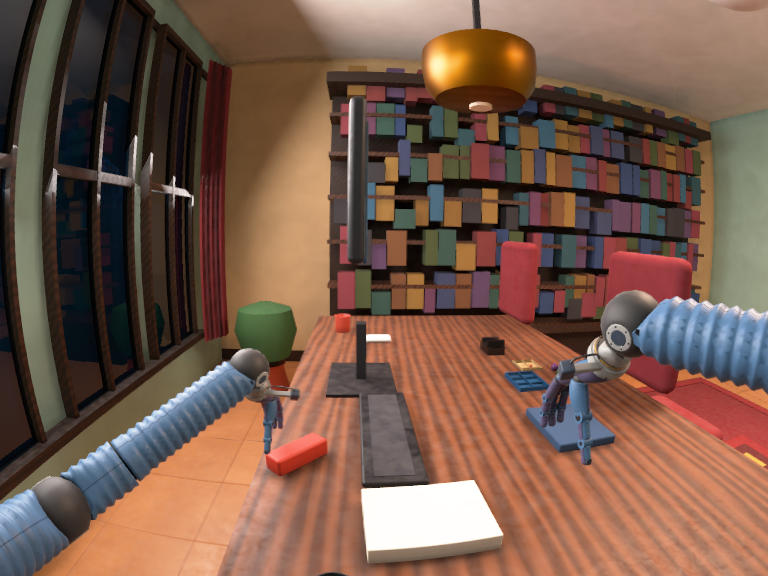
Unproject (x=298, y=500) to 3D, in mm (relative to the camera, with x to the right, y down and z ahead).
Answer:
(-194, 483, 805)

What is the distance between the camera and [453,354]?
1.933 meters

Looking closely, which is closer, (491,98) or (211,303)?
(491,98)

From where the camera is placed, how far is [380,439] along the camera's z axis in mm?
1051

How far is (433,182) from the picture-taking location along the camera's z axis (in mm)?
3605

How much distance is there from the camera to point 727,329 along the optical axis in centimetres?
30.3

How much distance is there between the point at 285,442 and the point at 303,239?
3.052 meters

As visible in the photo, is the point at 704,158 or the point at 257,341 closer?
the point at 257,341

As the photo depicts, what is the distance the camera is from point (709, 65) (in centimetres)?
255.9

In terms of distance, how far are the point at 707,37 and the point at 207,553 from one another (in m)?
4.886

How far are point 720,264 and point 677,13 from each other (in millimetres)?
3709

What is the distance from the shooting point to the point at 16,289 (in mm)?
1087

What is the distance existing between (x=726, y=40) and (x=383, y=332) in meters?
3.793

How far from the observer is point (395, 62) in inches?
146.45

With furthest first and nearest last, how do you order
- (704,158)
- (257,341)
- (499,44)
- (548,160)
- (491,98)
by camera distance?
(704,158)
(548,160)
(257,341)
(491,98)
(499,44)

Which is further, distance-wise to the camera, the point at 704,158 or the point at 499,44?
the point at 704,158

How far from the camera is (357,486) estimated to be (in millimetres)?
873

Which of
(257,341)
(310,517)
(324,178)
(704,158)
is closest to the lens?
(310,517)

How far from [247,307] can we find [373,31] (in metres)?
2.663

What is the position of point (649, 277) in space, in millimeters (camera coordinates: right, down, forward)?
(989, -39, 1260)

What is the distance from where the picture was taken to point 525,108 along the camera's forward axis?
342.6 cm

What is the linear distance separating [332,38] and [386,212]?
5.767ft

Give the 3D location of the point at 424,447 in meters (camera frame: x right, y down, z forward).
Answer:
(0.114, 0.450, 1.061)
